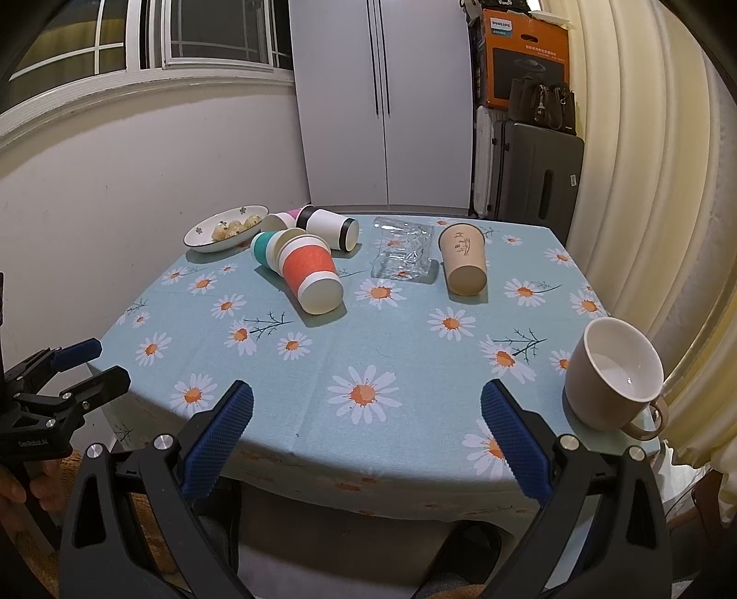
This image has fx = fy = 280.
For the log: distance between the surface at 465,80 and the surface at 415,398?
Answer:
1.613 m
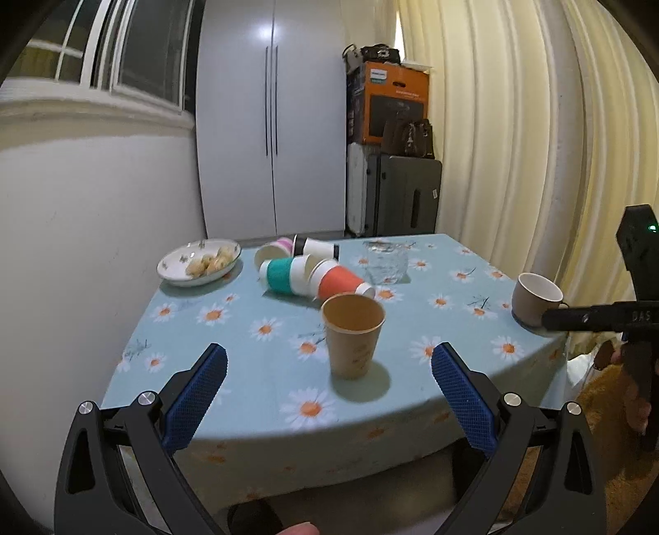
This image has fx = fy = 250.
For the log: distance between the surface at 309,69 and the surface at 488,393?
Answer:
1.828 m
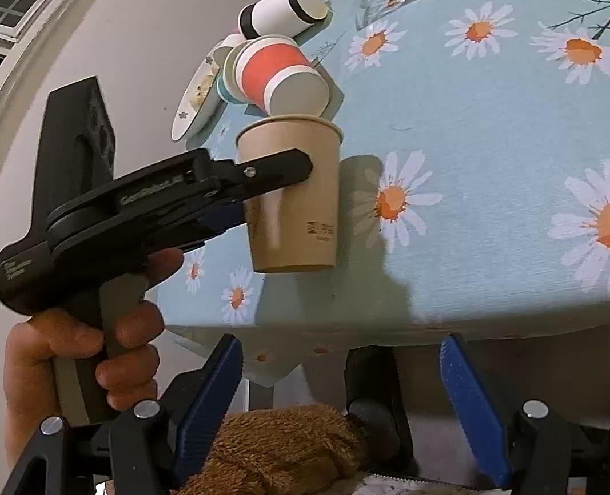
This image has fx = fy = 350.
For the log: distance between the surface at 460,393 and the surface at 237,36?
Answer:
0.446 m
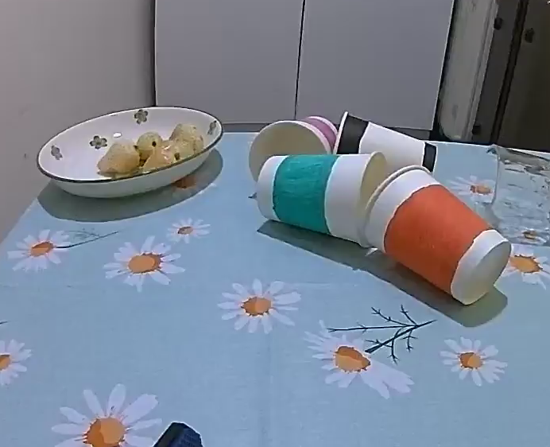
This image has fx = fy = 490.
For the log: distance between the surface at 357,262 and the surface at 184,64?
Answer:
1.440 m
